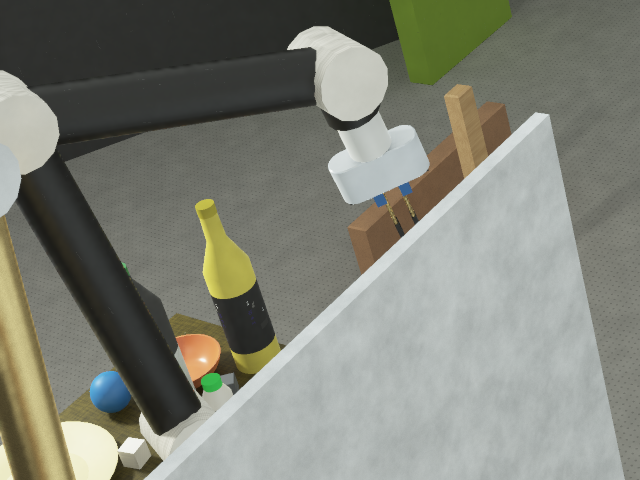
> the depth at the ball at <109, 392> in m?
2.4
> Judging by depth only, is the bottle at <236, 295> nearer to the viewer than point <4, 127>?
No
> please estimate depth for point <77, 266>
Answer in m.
2.0
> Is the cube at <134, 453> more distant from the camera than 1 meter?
Yes
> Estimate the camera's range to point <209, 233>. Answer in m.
2.4
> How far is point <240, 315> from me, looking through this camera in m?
2.4
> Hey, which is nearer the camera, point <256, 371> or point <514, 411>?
point <514, 411>
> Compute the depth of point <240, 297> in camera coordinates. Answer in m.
2.4
